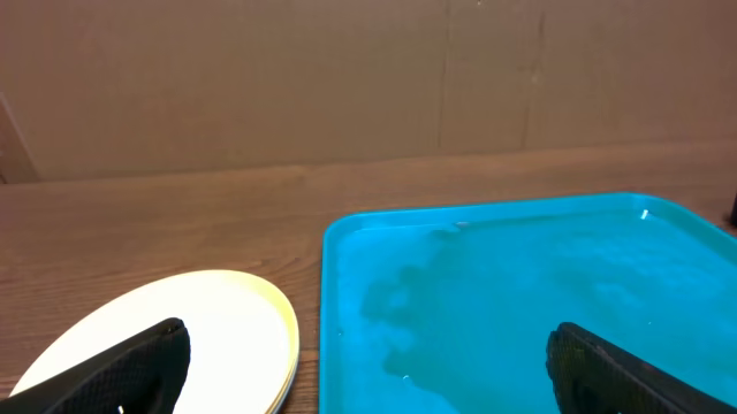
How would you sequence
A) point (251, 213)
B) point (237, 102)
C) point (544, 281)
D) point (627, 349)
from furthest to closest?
point (237, 102), point (251, 213), point (544, 281), point (627, 349)

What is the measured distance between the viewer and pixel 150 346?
0.08 metres

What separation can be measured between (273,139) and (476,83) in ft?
1.09

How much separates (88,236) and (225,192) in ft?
0.56

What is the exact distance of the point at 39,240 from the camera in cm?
44.8

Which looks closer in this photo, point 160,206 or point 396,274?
point 396,274

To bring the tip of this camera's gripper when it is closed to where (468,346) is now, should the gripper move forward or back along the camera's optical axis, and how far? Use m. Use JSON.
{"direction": "forward", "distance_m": 0.194}

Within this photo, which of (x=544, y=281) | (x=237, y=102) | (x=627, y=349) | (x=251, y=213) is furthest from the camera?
(x=237, y=102)

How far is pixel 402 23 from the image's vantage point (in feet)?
1.75

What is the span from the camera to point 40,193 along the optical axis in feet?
1.83

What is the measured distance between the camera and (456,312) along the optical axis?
1.050ft

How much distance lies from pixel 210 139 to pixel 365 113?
0.25 metres

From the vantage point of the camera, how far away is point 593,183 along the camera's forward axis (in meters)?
0.51

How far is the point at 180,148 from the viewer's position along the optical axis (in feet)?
1.96

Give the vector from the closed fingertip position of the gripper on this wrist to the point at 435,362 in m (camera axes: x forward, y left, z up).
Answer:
(0.183, -0.050, -0.082)

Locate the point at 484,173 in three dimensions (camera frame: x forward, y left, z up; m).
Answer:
(0.558, -0.171, 0.052)

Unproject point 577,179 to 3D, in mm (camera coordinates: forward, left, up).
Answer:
(526, -294, 40)

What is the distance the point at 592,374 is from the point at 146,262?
0.43 metres

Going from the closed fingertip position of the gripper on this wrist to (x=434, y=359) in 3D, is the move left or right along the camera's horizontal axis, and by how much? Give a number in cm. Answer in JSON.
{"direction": "right", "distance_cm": 5.0}

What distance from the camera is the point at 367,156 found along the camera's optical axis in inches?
24.67

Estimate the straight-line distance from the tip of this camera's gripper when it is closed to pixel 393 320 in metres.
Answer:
0.23

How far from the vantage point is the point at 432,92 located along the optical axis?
583 millimetres

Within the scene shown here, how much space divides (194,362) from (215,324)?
3.5 cm

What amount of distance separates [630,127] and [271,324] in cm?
66.9

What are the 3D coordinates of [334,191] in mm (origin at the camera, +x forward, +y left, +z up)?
(526, 50, 23)

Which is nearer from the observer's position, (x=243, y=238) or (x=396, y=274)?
(x=396, y=274)

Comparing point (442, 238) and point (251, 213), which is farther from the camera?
point (251, 213)
